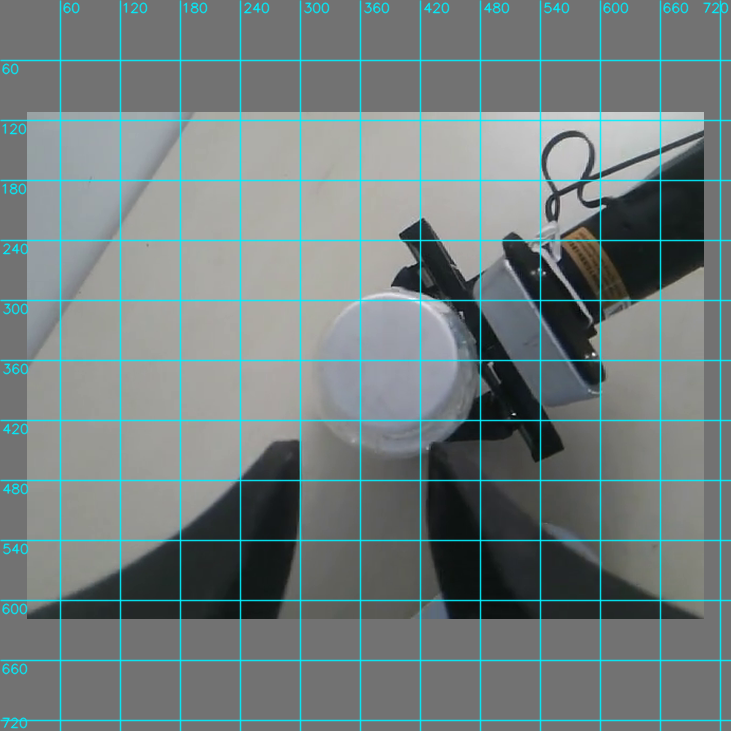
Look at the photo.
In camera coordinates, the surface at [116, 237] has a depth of 433mm.
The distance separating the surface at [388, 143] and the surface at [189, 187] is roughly 173mm.
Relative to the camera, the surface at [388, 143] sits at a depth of 445mm.
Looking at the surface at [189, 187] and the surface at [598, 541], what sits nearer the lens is the surface at [598, 541].
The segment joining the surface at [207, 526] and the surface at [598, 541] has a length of 319mm.
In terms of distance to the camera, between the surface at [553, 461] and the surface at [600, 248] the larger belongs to the surface at [553, 461].
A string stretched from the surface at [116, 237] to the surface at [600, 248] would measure 366mm.
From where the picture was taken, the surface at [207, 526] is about 80mm away.
